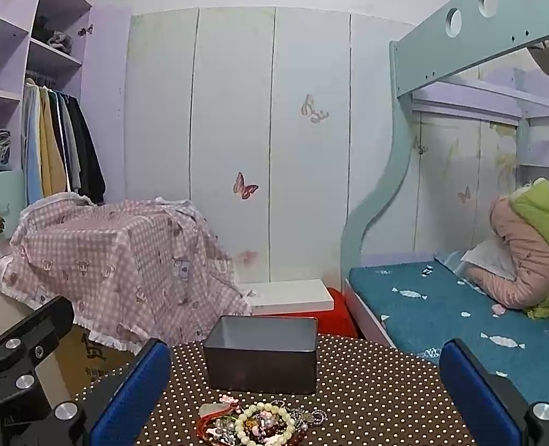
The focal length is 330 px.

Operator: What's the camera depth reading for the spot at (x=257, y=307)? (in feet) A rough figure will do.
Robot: 5
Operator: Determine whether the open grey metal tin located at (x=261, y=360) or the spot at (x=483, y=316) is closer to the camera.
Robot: open grey metal tin located at (x=261, y=360)
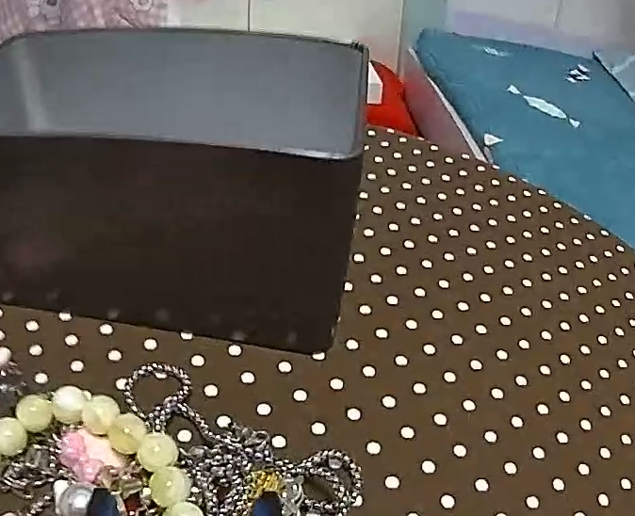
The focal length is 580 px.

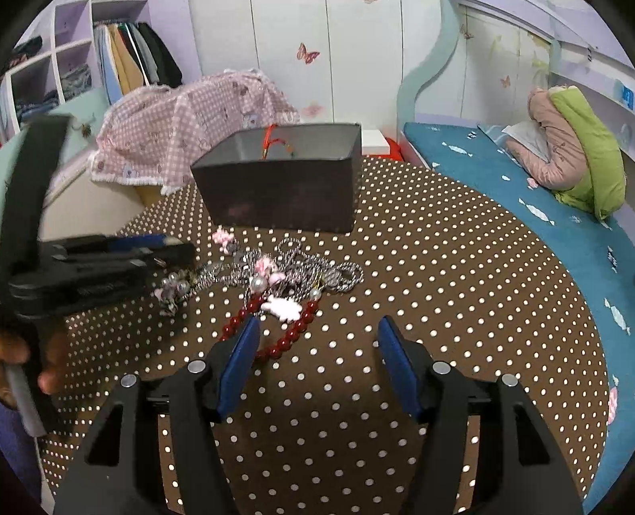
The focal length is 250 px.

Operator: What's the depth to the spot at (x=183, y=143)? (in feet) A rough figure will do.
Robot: 2
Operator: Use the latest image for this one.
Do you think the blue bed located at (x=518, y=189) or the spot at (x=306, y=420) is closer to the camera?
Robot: spot at (x=306, y=420)
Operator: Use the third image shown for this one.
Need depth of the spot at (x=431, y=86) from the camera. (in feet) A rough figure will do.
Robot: 3
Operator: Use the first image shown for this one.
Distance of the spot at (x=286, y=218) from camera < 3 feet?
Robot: No.
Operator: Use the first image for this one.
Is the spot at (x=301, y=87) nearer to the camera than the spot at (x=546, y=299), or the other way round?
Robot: spot at (x=546, y=299)
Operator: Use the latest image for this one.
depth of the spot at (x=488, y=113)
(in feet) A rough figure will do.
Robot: 4
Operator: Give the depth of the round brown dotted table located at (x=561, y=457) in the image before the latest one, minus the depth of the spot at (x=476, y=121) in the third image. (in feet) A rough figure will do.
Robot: -3
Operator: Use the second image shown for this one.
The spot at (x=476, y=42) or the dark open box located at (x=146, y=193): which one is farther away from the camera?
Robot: spot at (x=476, y=42)
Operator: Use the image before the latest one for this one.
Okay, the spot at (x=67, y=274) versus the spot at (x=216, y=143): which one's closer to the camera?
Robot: spot at (x=216, y=143)
